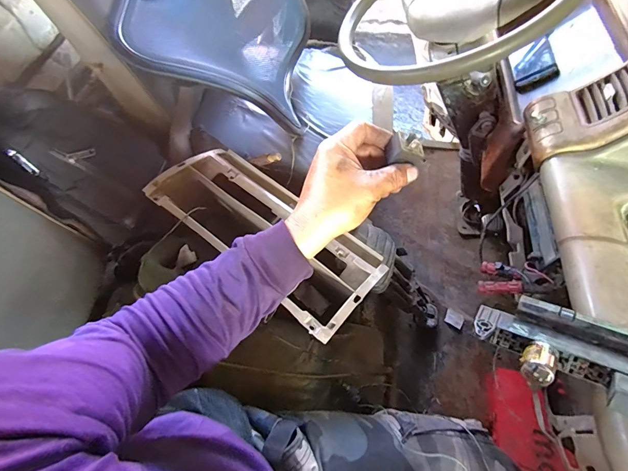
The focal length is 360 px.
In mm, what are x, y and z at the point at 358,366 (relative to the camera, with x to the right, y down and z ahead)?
(85, 252, 697)

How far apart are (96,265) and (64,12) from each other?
40.3 centimetres

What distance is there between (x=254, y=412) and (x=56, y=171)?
0.489 metres

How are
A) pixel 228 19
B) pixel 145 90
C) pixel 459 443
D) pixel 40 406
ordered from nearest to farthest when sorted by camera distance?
1. pixel 40 406
2. pixel 459 443
3. pixel 145 90
4. pixel 228 19

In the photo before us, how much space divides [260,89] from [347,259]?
1.123 ft

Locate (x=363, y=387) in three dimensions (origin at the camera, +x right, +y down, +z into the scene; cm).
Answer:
(9.3, 28.6, 68.1)

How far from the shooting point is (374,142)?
0.380 m

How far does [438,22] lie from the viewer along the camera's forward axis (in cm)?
68.1

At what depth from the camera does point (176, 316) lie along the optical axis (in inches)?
13.73

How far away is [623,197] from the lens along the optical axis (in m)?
0.509

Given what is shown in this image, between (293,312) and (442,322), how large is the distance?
2.006 feet

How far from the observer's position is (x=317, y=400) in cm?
62.8

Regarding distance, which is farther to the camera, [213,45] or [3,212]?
[213,45]

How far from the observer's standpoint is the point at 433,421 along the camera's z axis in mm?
568

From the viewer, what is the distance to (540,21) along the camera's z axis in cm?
51.8

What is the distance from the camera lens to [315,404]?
62.4cm

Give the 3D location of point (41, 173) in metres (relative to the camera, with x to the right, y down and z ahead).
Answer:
(-0.428, -0.098, 0.566)

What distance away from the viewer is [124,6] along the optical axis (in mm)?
593

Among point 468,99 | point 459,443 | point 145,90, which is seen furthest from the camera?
point 468,99

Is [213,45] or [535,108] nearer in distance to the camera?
[535,108]

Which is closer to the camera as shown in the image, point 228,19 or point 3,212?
point 3,212

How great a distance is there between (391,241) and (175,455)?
52.2cm

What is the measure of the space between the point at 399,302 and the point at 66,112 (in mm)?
823
